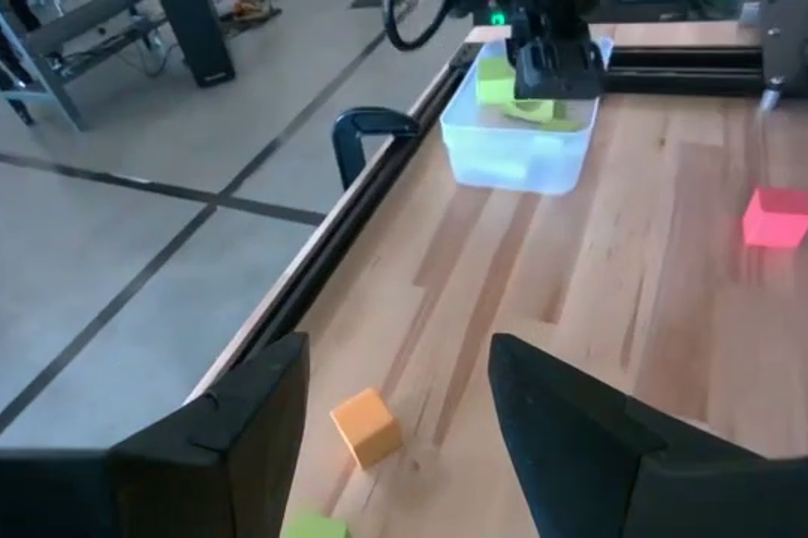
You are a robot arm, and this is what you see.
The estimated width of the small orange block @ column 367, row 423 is 0.033 metres.
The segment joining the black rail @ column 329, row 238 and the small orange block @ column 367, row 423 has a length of 0.197 metres.
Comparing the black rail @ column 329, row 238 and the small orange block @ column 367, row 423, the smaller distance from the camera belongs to the small orange block.
